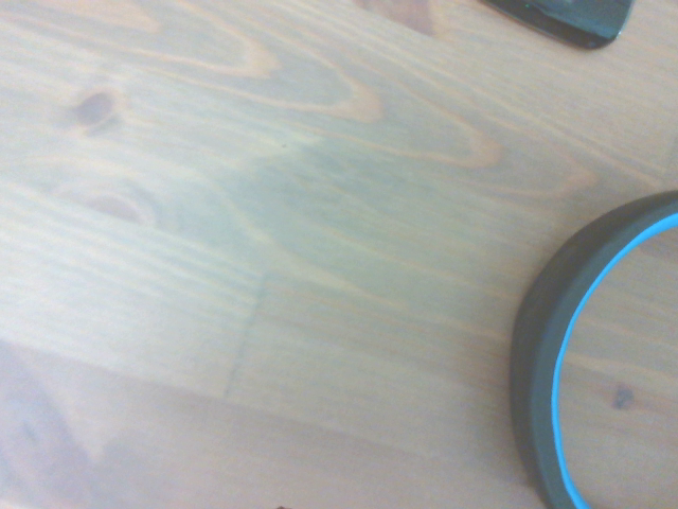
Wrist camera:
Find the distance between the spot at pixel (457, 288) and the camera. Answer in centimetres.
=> 23.0cm.
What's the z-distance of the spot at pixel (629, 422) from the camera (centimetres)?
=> 23.9cm.
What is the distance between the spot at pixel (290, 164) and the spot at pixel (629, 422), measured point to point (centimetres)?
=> 15.6cm.
